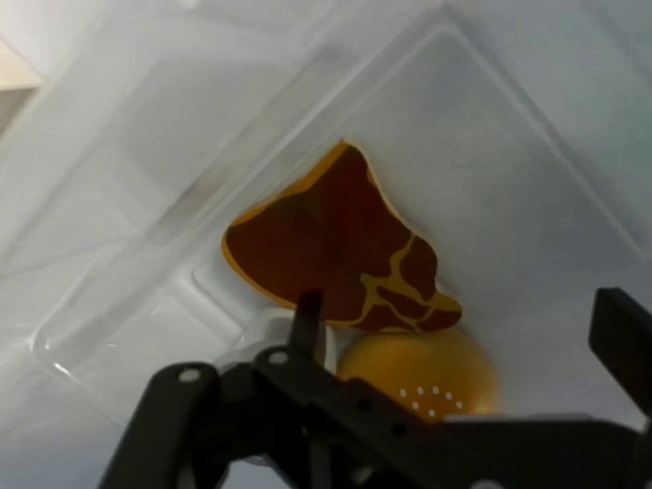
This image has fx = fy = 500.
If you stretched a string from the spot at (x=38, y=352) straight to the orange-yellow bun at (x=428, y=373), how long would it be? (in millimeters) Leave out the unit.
180

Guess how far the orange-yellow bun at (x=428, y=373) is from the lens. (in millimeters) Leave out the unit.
196

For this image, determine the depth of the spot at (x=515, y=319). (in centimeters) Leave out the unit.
20.0

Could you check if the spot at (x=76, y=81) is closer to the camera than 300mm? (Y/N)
Y

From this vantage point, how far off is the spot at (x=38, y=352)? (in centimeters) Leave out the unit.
24.2

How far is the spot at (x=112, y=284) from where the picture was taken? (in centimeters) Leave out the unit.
22.3

